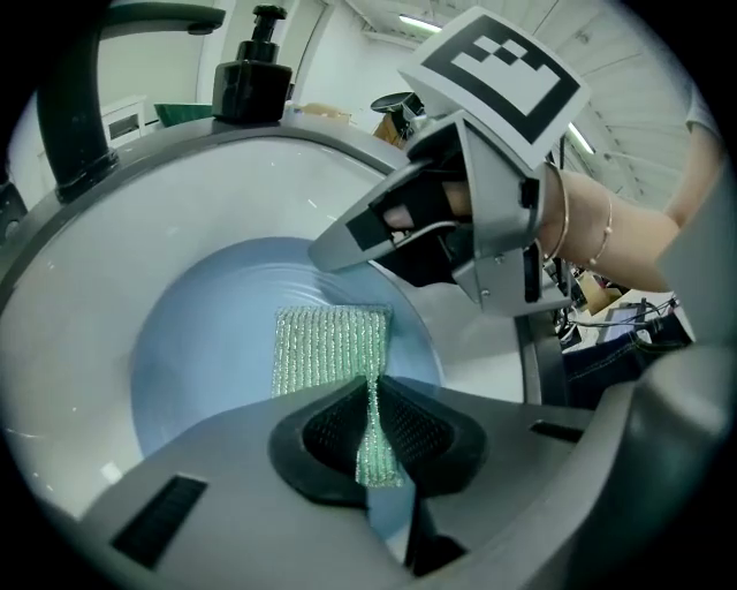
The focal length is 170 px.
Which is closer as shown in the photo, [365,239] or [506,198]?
[506,198]

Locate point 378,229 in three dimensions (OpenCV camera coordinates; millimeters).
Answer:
(5, -35, 91)

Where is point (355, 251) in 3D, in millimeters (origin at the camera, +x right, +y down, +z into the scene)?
(-9, -26, 104)

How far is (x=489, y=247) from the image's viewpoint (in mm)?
66

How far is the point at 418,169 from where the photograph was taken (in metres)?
0.069

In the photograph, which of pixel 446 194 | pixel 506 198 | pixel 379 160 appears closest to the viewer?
pixel 506 198

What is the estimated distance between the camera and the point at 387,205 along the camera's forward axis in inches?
3.39

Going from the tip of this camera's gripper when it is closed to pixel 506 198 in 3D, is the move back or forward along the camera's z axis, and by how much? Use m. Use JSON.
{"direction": "back", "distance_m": 0.057}

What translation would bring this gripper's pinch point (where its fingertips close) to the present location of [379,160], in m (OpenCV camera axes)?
(0.002, -0.194, 0.047)

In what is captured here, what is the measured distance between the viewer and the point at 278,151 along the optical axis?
144 millimetres

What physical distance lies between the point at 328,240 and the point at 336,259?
14mm

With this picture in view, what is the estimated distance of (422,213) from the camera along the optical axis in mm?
84

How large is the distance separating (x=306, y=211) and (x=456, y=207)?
16.2cm

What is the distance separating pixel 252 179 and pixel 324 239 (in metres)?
0.125

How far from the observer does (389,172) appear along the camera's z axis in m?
0.162

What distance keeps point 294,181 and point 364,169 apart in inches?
3.16

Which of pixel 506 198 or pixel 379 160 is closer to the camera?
pixel 506 198

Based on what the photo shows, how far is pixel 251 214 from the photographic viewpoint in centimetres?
15.2

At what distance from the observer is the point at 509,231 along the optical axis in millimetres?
59

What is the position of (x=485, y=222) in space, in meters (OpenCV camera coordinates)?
(0.048, -0.029, 0.061)

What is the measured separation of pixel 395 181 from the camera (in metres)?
0.074

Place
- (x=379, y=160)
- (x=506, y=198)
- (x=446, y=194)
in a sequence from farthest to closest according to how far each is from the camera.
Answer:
(x=379, y=160) > (x=446, y=194) > (x=506, y=198)

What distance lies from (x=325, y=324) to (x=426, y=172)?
0.118 meters

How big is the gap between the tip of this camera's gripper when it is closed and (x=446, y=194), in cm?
11.3

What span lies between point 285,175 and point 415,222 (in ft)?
0.551
